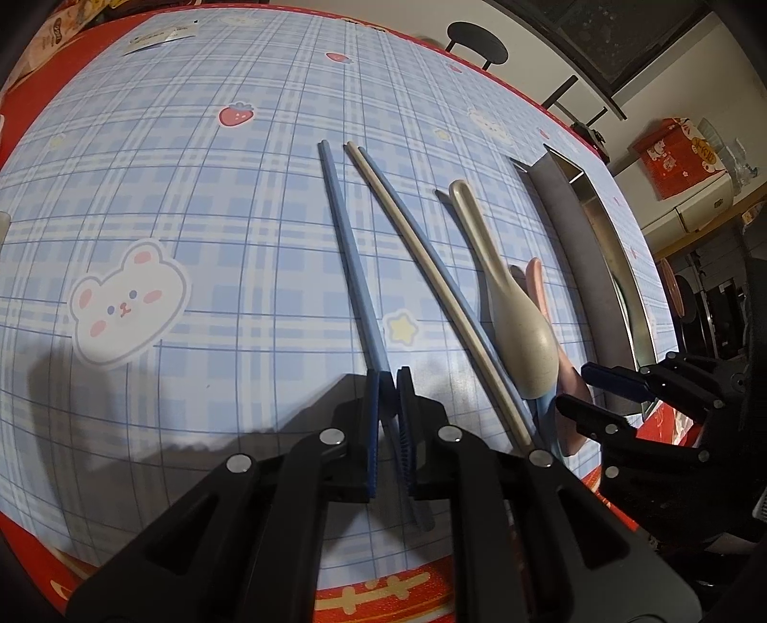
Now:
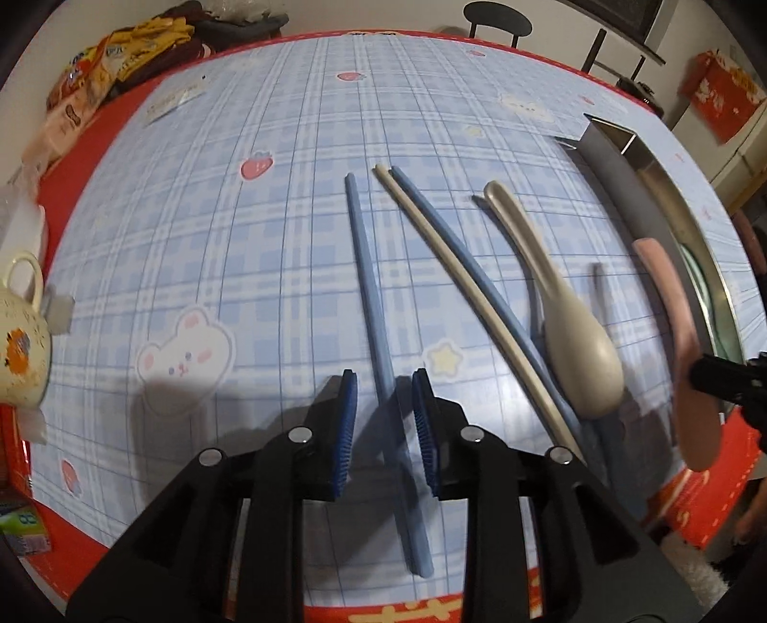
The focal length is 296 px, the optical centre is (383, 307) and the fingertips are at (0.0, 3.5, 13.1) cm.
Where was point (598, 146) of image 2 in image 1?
[549, 174]
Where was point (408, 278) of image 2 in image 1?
[373, 248]
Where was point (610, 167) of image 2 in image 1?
[557, 193]
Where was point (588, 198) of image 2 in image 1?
[532, 215]
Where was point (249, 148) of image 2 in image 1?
[231, 97]
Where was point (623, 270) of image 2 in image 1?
[555, 281]
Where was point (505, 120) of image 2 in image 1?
[471, 132]
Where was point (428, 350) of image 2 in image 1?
[388, 317]
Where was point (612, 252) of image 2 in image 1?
[547, 264]
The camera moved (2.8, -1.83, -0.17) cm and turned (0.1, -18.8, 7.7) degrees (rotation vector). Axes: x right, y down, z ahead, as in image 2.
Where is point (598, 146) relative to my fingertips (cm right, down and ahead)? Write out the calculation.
In image 1: (549, 174)
Lens distortion: too large to triangulate
Depth: about 18.3 cm
Right of the camera: about 19.3 cm
Down from the camera: about -14.5 cm
From the fingertips = (right, down, depth) - fingertips = (19.3, -14.5, 18.3) - (0.0, 3.5, 13.1) = (19.3, -18.0, 5.2) cm
If I closed now, would that point be between the fingertips? no
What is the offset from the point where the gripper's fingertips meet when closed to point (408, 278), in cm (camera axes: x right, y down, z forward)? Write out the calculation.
In image 1: (373, 248)
Lens distortion: small
Without the rotation = (373, 248) rotated by (-0.1, 18.8, -7.7) degrees = (464, 241)
Shift in x = 464 - 408 = 56 px
Pixels from centre = 464 - 383 = 81 px
Depth = (focal length * move right - pixels from centre * move ahead) / shift = (296 * 2.8 - 81 * (-0.17)) / 56 = (828.8 - (-13.77)) / 56 = 842.57 / 56 = 15.0 cm
Right of the camera = (x - centre x) * depth / focal length = (408 - 383) * 15.0 / 296 = 1.3 cm
Down from the camera = (y - centre y) * depth / focal length = (278 - 307) * 15.0 / 296 = -1.5 cm
From the fingertips = (right, down, depth) - fingertips = (1.3, -1.5, 15.0) - (0.0, 3.5, 13.1) = (1.3, -5.0, 1.9) cm
If I closed now, would that point be between the fingertips? no
